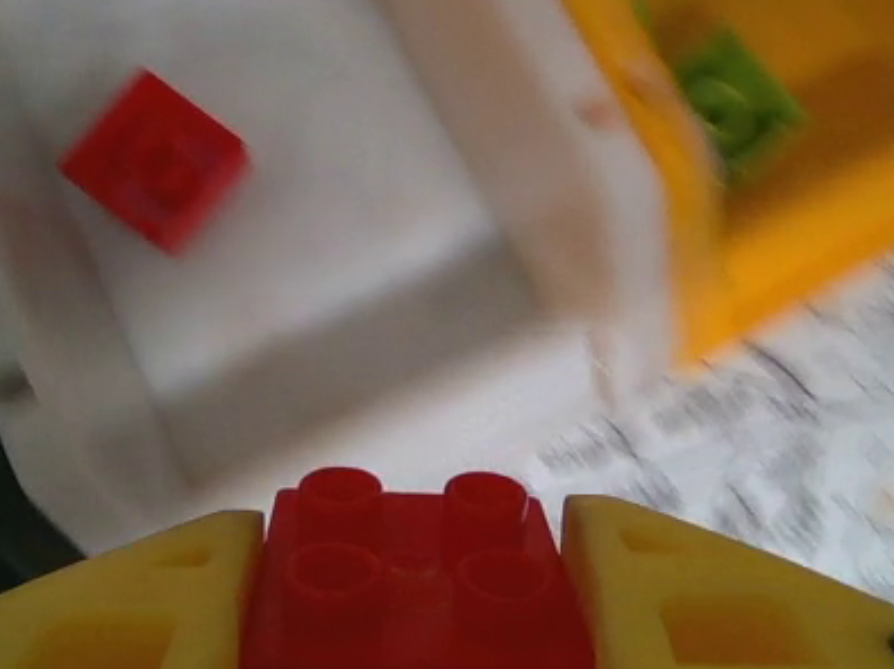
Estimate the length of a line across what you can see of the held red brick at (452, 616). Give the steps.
Physical span ≈ 2.7 cm
Endpoints: (246, 616), (584, 616)
Span in the image = 584 − 246 = 338 px
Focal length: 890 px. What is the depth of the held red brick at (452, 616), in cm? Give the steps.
Depth = focal length × physical span ÷ span in the image = 890 × 2.7 ÷ 338 = 7.1 cm
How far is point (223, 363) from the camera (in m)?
0.222
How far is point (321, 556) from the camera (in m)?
0.074
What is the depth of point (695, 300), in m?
0.183
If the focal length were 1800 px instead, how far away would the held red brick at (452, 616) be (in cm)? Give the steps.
Depth = focal length × physical span ÷ span in the image = 1800 × 2.7 ÷ 338 = 14.4 cm
